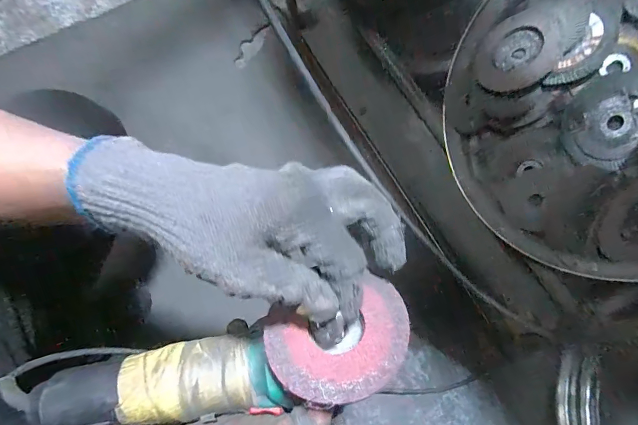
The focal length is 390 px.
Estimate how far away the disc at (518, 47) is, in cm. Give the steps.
Edges: (476, 53), (563, 53)
Real span ≈ 9.6 cm
Span in the image = 563 − 476 = 87 px
Distance = focal length × real span / span in the image = 390 × 9.6 / 87 = 43.0 cm
